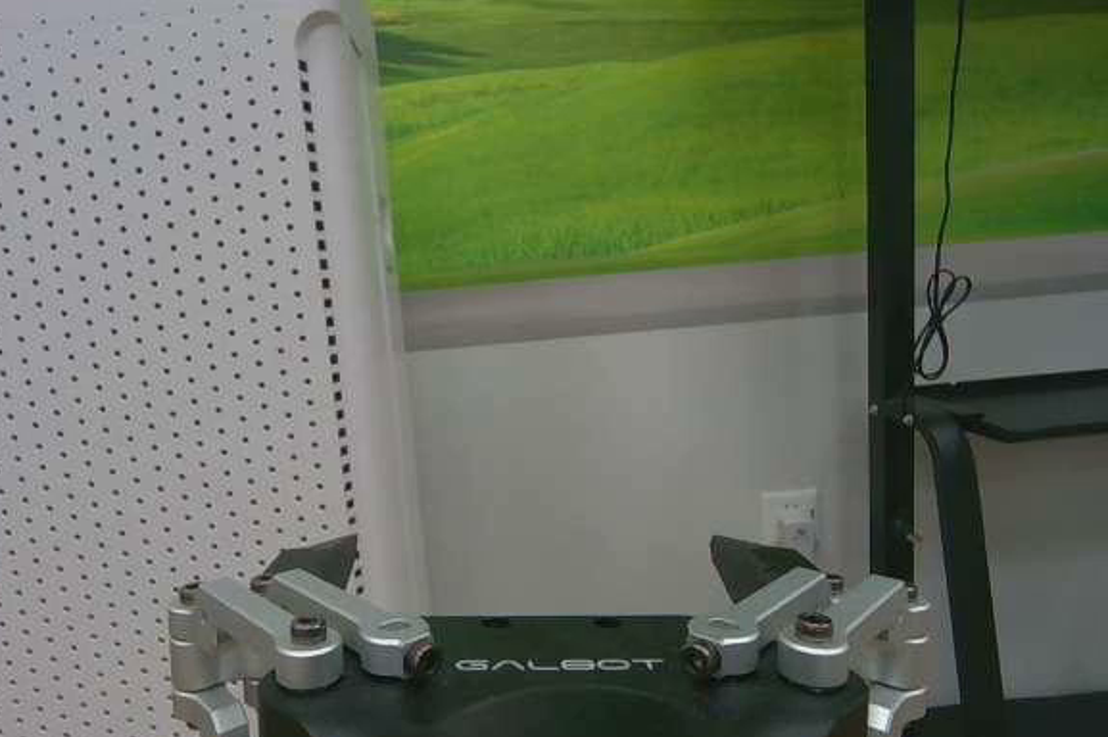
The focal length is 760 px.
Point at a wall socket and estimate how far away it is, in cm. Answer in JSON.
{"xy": [790, 511], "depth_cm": 111.8}
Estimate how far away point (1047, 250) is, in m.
1.074
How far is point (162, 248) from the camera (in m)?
0.540
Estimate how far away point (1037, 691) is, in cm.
117.3
